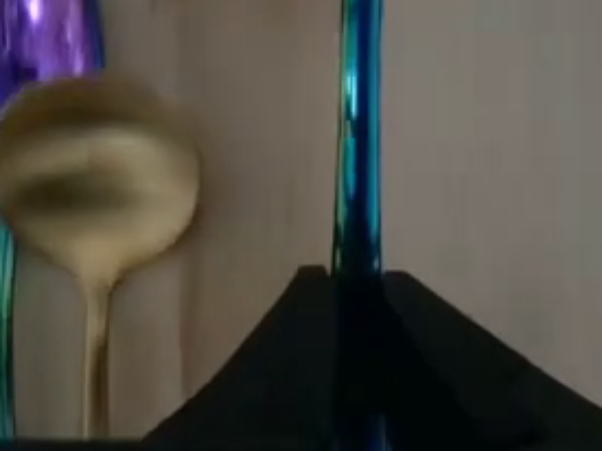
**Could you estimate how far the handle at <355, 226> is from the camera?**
Depth: 9.6 cm.

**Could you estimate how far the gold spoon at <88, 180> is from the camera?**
Depth: 13.2 cm.

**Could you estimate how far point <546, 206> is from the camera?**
Depth: 15.3 cm.

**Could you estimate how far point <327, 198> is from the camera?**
Depth: 14.9 cm.

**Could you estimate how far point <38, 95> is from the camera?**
Depth: 12.8 cm.

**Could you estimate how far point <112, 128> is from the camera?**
Depth: 13.0 cm.

